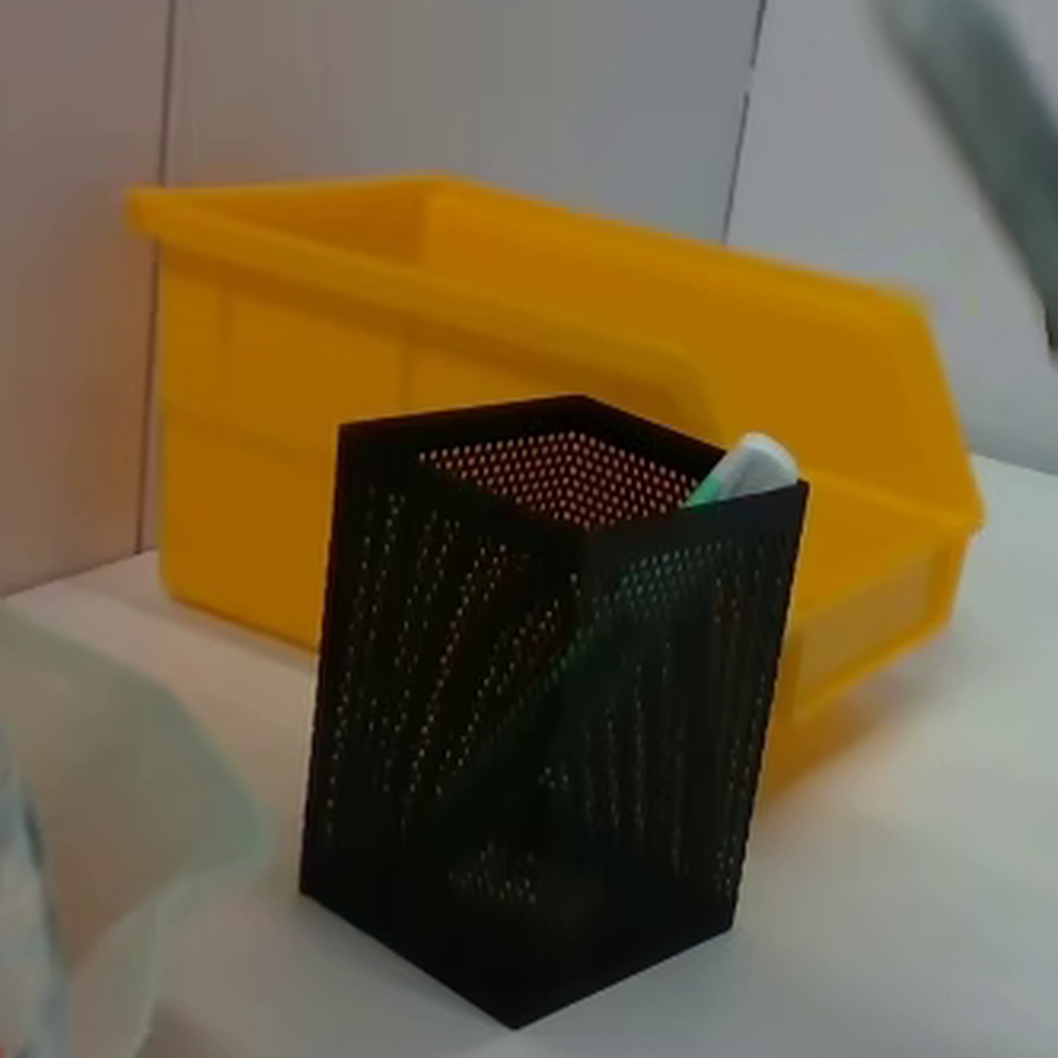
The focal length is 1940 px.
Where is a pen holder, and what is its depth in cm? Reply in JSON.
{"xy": [552, 699], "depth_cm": 37.3}
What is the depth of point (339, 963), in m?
0.409
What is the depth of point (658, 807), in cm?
40.7
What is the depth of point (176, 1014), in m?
0.383
